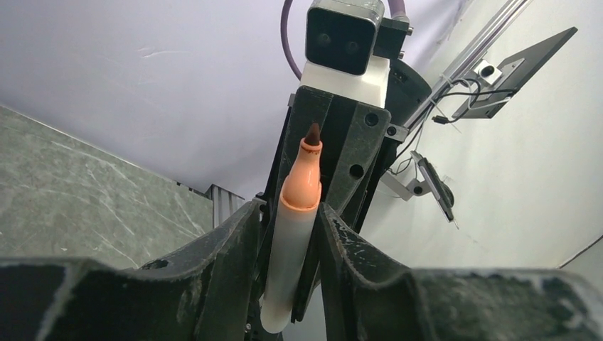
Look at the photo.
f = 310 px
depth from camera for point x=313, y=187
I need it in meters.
0.116
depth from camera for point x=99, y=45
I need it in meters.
0.553
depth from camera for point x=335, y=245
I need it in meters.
0.092
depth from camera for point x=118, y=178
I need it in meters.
0.553
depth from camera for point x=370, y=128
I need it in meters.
0.175
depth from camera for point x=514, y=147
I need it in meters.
1.231
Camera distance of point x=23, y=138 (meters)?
0.485
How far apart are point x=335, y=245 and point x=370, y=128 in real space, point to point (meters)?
0.100
